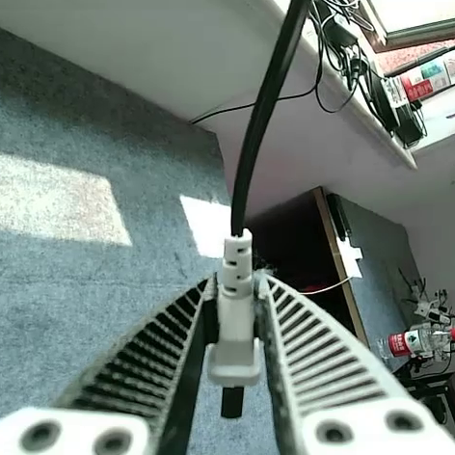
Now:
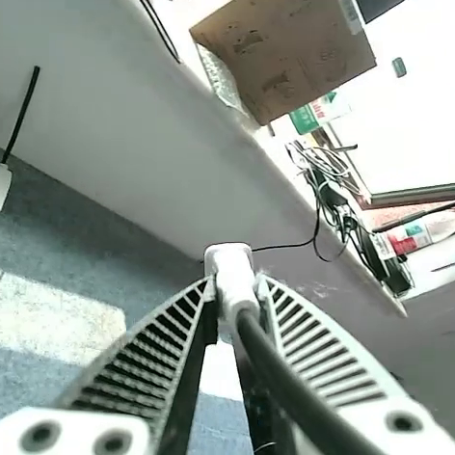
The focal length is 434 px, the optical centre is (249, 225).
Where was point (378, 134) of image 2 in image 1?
out of view
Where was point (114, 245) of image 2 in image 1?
[88, 107]
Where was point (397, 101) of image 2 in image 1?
out of view
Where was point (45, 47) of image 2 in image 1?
out of view
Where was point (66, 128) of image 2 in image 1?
out of view
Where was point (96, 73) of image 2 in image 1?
out of view
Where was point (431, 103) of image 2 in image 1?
out of view
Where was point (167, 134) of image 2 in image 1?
out of view
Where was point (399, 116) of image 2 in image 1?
out of view
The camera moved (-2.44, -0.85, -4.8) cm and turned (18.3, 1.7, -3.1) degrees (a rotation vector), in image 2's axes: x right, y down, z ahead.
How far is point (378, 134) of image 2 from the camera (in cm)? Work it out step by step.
In image 1: out of view, so can't triangulate
Depth ≈ 117.5 cm
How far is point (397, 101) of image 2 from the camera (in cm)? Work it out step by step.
In image 1: out of view, so can't triangulate
Depth ≈ 108.7 cm
